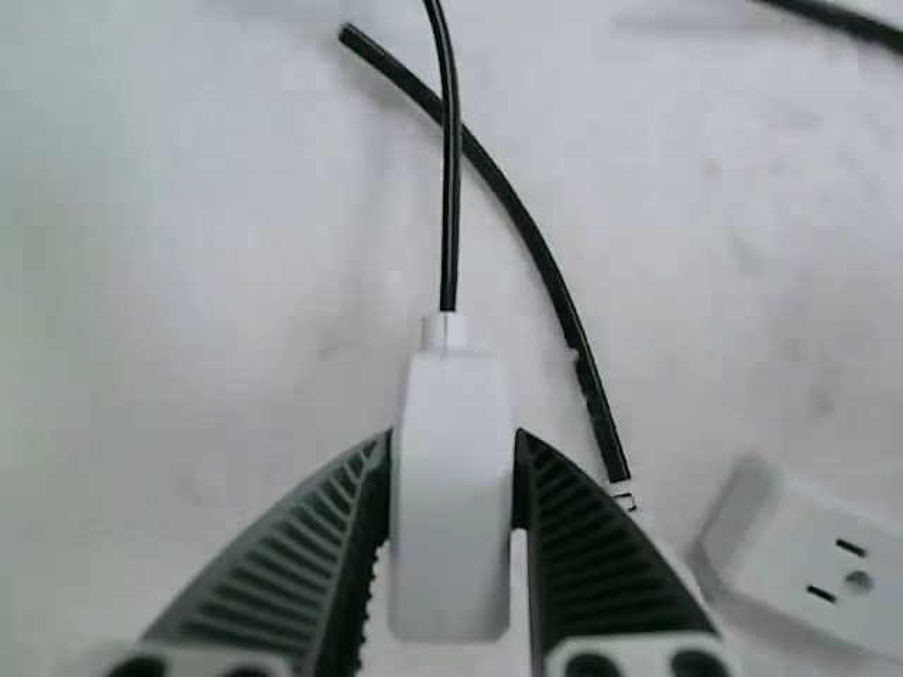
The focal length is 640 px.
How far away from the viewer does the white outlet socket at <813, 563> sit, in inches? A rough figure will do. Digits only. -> 5
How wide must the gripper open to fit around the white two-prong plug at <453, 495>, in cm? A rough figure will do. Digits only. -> 2
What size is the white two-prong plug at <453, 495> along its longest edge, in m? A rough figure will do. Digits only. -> 0.06
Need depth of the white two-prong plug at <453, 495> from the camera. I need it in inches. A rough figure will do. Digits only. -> 4
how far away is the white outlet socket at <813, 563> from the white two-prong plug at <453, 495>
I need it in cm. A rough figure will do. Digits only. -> 8
